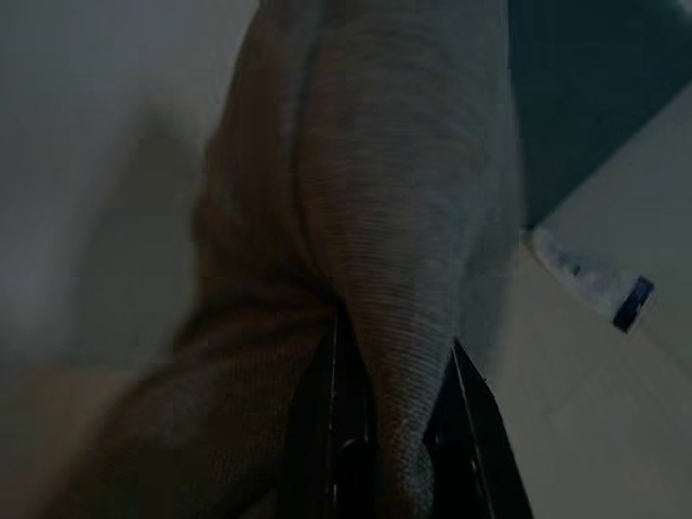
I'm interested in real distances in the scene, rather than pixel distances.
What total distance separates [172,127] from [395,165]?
1.192ft

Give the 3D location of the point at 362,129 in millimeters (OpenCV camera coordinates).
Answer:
(3, -26, 90)

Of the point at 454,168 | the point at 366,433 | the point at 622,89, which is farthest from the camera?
the point at 622,89

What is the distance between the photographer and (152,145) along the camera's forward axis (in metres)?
0.394

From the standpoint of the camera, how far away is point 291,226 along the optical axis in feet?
0.333

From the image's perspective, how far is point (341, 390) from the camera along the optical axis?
71mm

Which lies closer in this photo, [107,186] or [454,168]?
[454,168]

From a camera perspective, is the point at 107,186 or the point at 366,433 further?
the point at 107,186

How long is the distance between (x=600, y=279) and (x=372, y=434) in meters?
1.167

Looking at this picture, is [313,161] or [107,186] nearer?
[313,161]

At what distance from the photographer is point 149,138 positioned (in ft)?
1.274

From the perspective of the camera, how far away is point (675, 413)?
859 millimetres

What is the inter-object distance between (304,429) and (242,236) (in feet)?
0.227

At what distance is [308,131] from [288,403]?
60 millimetres

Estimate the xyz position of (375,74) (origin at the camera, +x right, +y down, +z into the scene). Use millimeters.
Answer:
(5, -39, 94)

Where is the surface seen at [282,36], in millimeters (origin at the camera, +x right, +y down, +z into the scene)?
(-16, -52, 103)

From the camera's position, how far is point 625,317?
3.323ft

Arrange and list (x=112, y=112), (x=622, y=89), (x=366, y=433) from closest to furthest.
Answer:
(x=366, y=433), (x=112, y=112), (x=622, y=89)

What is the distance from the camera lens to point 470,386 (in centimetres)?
7.2

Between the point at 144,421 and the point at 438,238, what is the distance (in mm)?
79

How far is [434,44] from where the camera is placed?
98 millimetres

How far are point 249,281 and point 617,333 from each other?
3.541 ft

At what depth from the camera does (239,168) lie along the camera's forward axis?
0.393 ft
